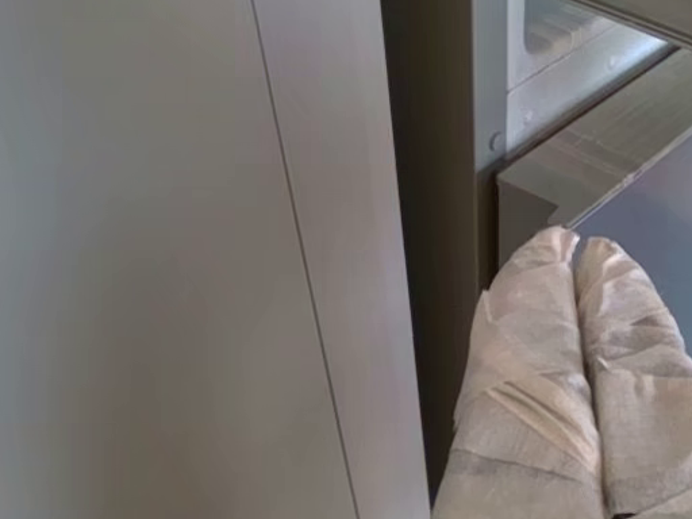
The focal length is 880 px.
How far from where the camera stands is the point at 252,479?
49.4cm

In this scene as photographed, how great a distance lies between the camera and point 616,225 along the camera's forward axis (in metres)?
0.475

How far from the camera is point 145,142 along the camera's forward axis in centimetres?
34.8

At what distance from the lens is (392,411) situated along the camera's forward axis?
564mm

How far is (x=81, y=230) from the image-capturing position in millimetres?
348

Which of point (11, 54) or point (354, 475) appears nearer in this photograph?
point (11, 54)

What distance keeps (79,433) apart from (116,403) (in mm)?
19

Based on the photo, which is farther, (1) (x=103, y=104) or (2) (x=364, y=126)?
(2) (x=364, y=126)

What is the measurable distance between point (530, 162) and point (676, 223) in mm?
125

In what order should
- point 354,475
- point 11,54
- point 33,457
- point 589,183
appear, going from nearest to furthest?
point 11,54 → point 33,457 → point 589,183 → point 354,475

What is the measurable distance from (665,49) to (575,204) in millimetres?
174

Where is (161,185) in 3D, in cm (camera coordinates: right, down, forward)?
(-7.0, -2.8, 36.2)

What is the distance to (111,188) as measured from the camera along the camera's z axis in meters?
0.349

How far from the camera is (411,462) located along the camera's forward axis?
61.3cm

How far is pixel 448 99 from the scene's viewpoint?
453mm

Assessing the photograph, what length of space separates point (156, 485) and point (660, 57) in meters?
0.389

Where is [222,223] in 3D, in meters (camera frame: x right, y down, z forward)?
(-0.052, -0.015, 0.392)

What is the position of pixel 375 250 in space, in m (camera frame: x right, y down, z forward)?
(0.015, -0.005, 0.475)

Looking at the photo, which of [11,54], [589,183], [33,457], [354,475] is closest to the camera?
[11,54]

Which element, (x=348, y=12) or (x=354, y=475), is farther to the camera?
(x=354, y=475)

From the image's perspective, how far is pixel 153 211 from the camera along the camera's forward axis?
0.366 metres

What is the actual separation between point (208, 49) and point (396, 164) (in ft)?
0.569

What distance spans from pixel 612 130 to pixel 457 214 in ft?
0.331
